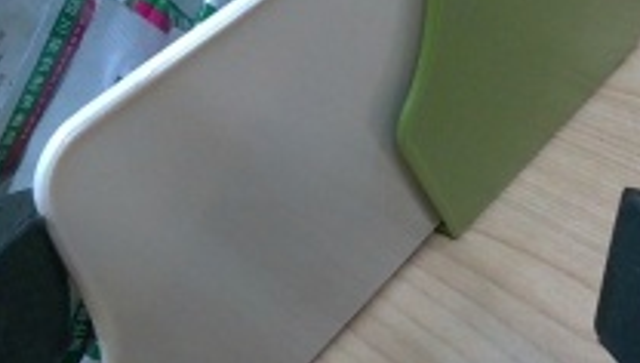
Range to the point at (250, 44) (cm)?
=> about 8.8 centimeters
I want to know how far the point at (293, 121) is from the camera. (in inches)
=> about 4.0 inches
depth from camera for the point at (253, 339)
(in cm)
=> about 14.1 centimeters
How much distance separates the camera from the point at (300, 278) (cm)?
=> about 14.4 centimeters
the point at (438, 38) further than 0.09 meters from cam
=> yes
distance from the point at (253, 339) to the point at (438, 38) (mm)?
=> about 72 millimeters
